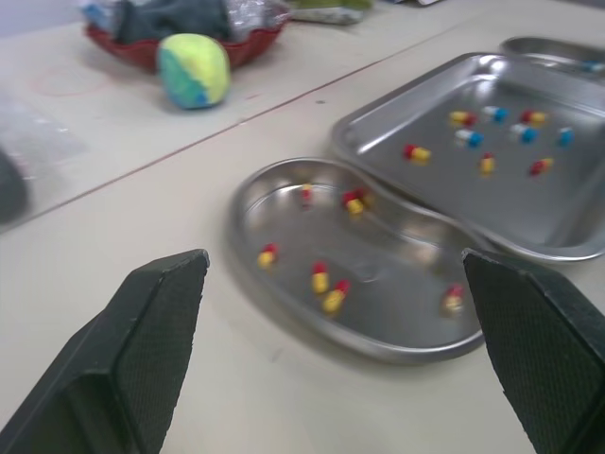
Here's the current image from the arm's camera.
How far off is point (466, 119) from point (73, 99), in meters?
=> Point (466, 119) lies at a distance from point (73, 99) of about 0.407 meters.
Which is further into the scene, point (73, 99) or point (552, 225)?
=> For point (73, 99) versus point (552, 225), the deeper object is point (73, 99).
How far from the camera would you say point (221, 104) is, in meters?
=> Seen from the camera, point (221, 104) lies at a depth of 0.378 meters.
